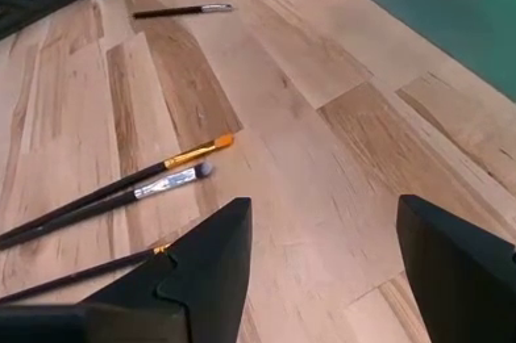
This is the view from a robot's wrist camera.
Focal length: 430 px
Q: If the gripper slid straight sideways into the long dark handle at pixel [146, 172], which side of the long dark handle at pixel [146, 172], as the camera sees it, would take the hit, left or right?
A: Right.
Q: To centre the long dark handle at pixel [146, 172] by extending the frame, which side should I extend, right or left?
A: Left.
